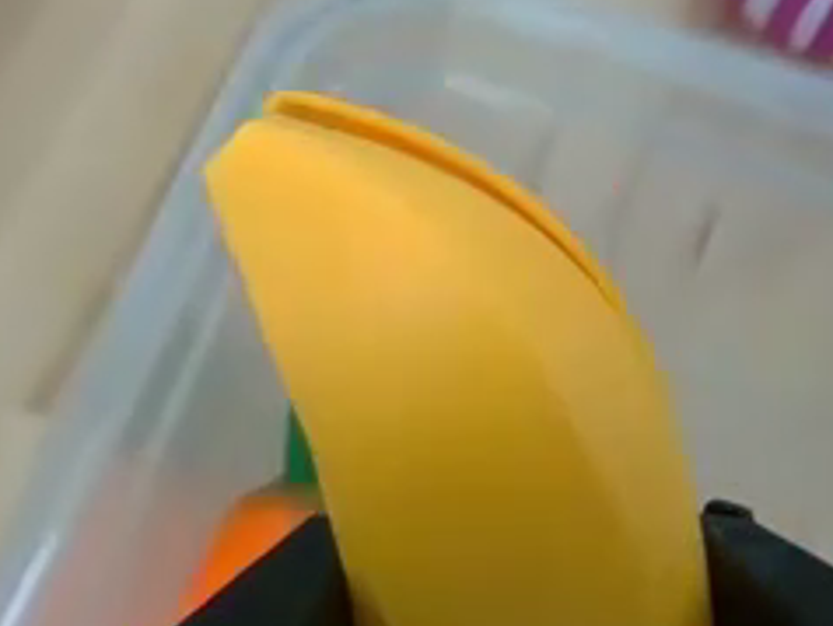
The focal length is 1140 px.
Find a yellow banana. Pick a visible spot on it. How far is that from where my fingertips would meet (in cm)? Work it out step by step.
Where the fingertips would meet: at (518, 566), depth ≈ 11.0 cm
Yellow banana: at (474, 459), depth ≈ 7.9 cm
Forward = object depth - fingertip depth = 7.9 - 11.0 = -3.1 cm
Right of the fingertips ≈ -0.6 cm
Down from the fingertips ≈ -1.3 cm
Straight-line distance = sqrt(forward^2 + right^2 + down^2) = sqrt((-3.1)^2 + (-0.6)^2 + (-1.3)^2) = 3.4 cm
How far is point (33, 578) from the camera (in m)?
0.204
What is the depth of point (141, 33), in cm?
24.0
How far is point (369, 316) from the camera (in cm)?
7.8
